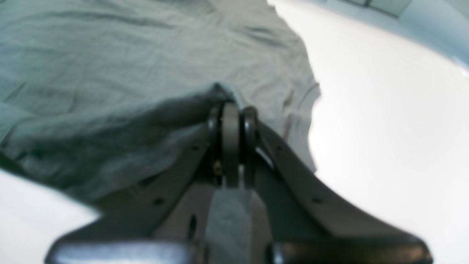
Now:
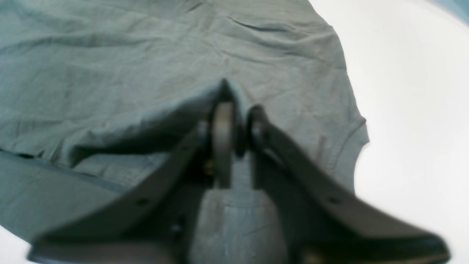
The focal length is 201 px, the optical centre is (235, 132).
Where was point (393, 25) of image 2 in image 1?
[340, 38]
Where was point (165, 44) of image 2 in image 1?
[190, 30]
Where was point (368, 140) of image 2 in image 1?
[320, 94]
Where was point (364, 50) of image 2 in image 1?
[320, 49]
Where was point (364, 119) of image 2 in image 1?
[318, 83]
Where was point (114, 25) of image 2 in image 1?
[156, 15]
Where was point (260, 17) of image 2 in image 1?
[253, 23]
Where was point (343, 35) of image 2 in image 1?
[307, 39]
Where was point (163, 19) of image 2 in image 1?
[189, 16]
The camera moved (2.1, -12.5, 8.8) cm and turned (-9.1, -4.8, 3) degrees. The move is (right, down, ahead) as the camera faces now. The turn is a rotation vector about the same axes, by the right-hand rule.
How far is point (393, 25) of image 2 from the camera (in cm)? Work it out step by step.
Same point in image 1: (340, 38)
Lens distortion: small
Corrected for the turn = (340, 38) rotated by (9.1, 4.8, -3) degrees = (368, -18)
Parallax in y = -18 - 25 = -43 px
Pixels from centre = -18 - 132 = -150 px
Depth = (focal length * move down - pixels from centre * move ahead) / parallax = (201 * (-12.5) - (-150) * 8.8) / (-43) = (-2512.5 - (-1320)) / (-43) = -1192.5 / (-43) = 27.7 cm
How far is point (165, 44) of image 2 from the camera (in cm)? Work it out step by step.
Same point in image 1: (190, 30)
Lens distortion: small
Corrected for the turn = (190, 30) rotated by (9.1, 4.8, -3) degrees = (197, -9)
Parallax in y = -9 - 44 = -53 px
Pixels from centre = -9 - 132 = -141 px
Depth = (focal length * move down - pixels from centre * move ahead) / parallax = (201 * (-12.5) - (-141) * 8.8) / (-53) = (-2512.5 - (-1240.8)) / (-53) = -1271.7 / (-53) = 24.0 cm
